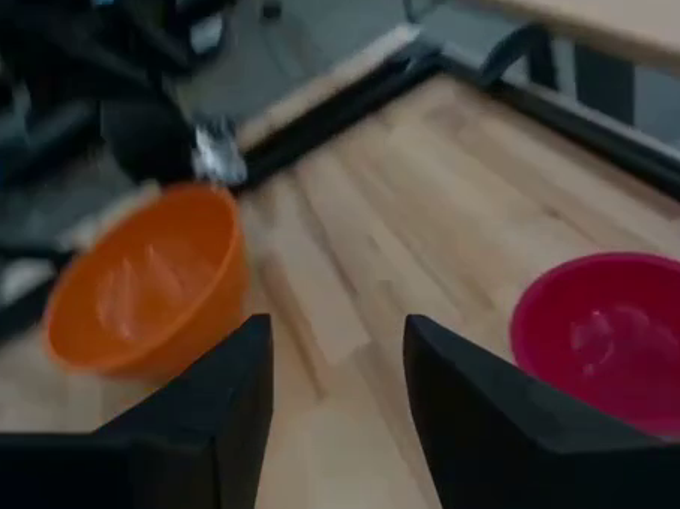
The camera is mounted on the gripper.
| gripper tip distance to the pink bowl at (640, 337) | 29.0 cm |
